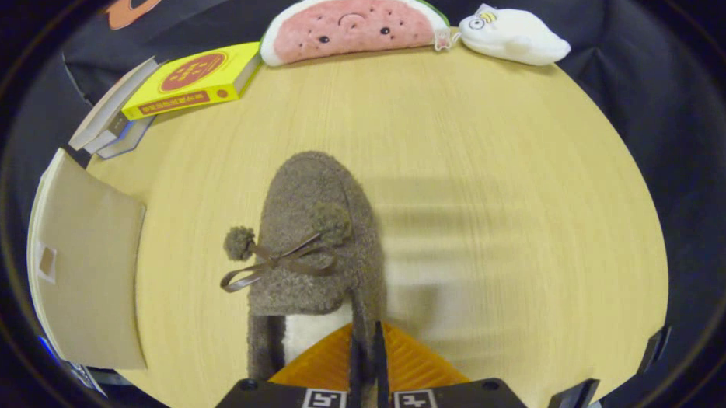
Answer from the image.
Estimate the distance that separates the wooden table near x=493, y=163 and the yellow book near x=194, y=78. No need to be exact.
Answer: 19 in
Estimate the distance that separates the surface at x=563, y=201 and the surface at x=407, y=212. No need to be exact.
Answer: 7 in
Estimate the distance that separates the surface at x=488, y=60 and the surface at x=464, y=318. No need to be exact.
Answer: 18 in
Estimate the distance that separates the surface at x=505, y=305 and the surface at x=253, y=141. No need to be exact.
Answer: 12 in
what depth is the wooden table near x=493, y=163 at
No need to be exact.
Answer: 9 in
